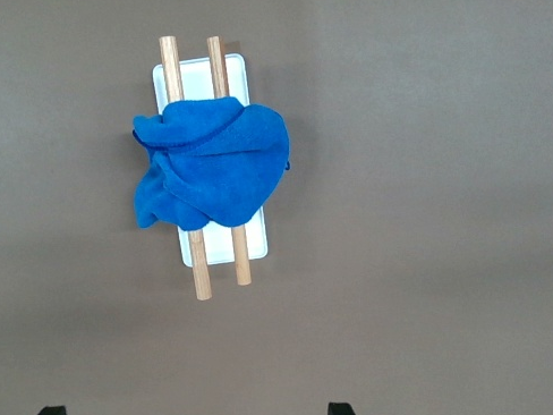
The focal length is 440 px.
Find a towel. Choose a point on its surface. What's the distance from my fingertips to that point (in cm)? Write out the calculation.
Where the fingertips would meet: at (200, 412), depth: about 16.4 cm
Towel: at (218, 151), depth: about 38.8 cm
Forward = object depth - fingertip depth = 38.8 - 16.4 = 22.4 cm
Right of the fingertips: about 0.2 cm
Down from the fingertips: about -14.6 cm
Total distance = sqrt(forward^2 + right^2 + down^2) = sqrt(22.4^2 + 0.2^2 + (-14.6)^2) = 26.7 cm
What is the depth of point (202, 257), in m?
0.42
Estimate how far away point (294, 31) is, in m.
0.49
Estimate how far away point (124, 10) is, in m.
0.49
